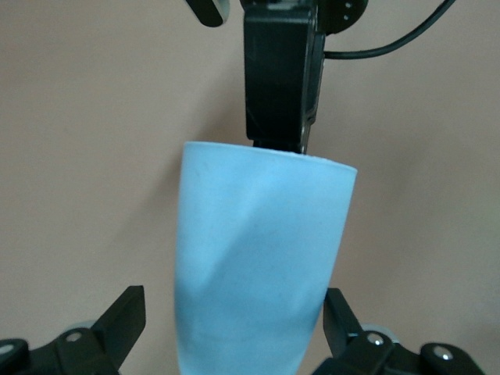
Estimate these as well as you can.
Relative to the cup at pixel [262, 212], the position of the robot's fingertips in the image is lower.
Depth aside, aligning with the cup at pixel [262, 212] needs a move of 1.4 centimetres to the right and 5.8 centimetres up.
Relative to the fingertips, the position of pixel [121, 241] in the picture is higher.
